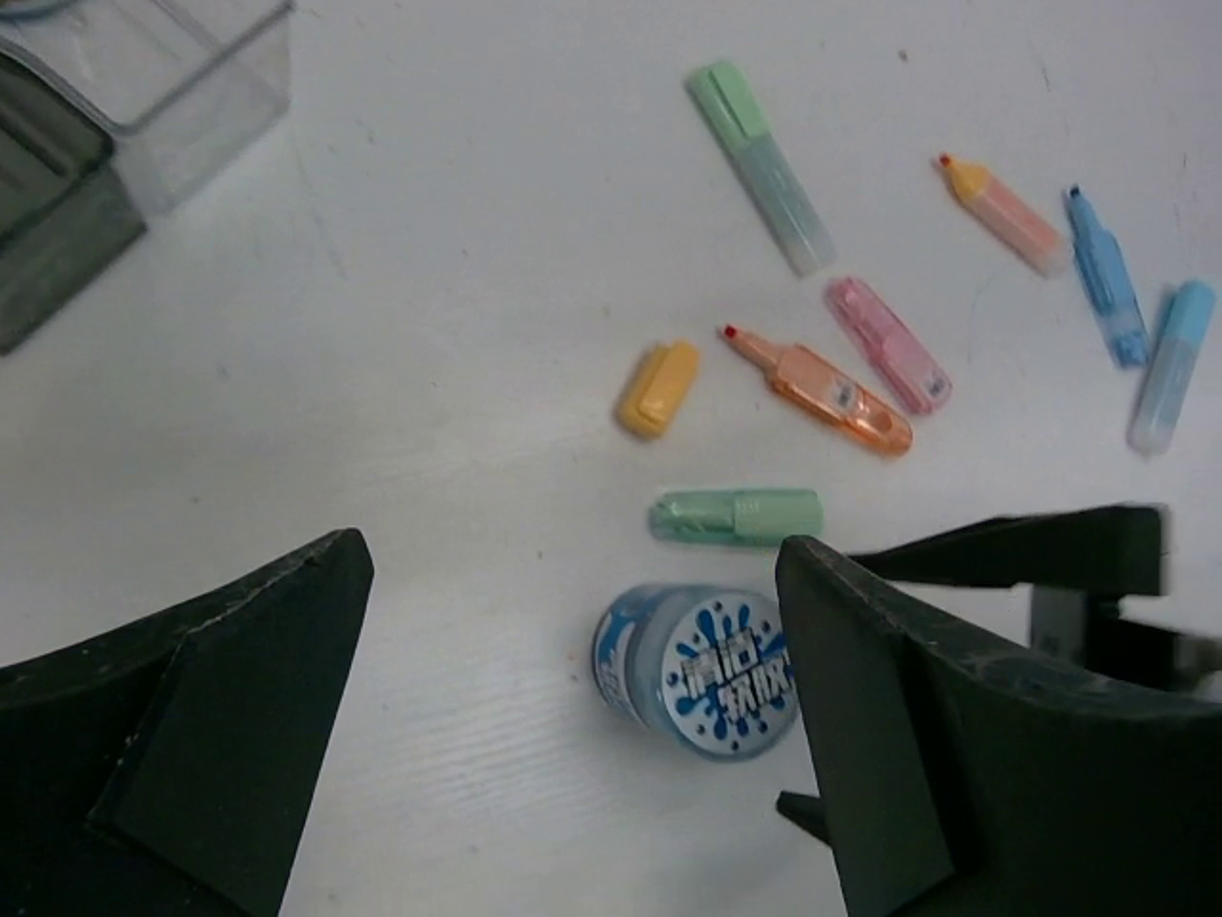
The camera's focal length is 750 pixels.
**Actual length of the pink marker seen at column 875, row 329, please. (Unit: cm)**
close to 8.5 cm

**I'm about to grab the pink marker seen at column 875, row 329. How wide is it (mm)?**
About 27 mm across.

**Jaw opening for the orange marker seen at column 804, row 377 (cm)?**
Looks like 2.6 cm.

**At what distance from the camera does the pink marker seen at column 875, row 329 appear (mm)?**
Somewhere near 387 mm.

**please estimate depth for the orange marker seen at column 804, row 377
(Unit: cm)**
36.9 cm from the camera.

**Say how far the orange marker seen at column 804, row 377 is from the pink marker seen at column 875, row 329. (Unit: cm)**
5.3 cm

